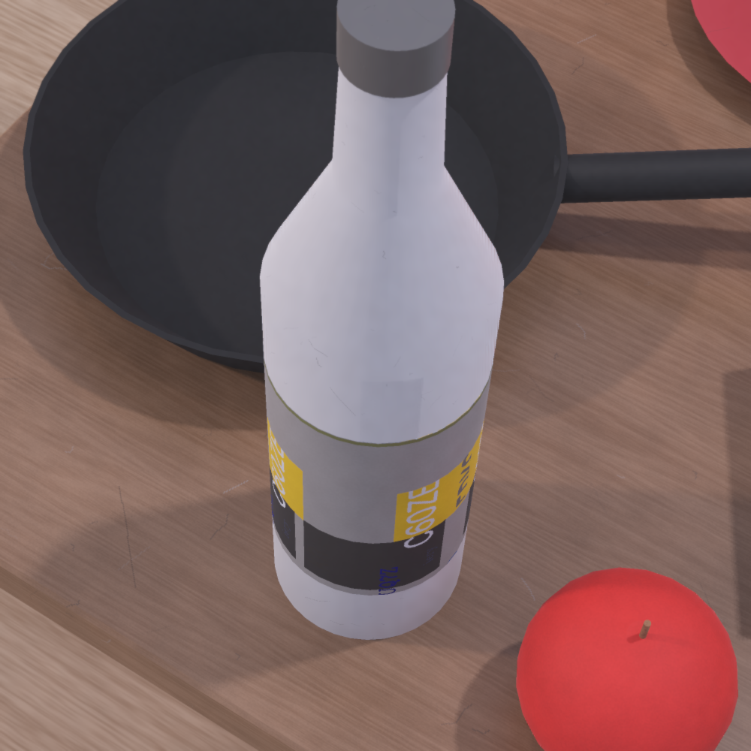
(1) Under 0.66 m from the camera, the bottle located at [378, 341]?
Solution: yes
(2) Under 0.4 m from the camera, the pan located at [247, 131]?
Solution: no
(3) Under 0.35 m from the camera, the spot at [297, 157]?
Solution: no
(4) Under 2 m from the camera, the spot at [728, 173]?
Solution: yes
(5) Under 0.4 m from the camera, the spot at [275, 76]?
Solution: no
(6) Under 1.6 m from the camera, the spot at [232, 366]?
Solution: yes
(7) how far between the pan located at [247, 131] and the bottle located at [378, 341]
In m, please.
Solution: 0.325
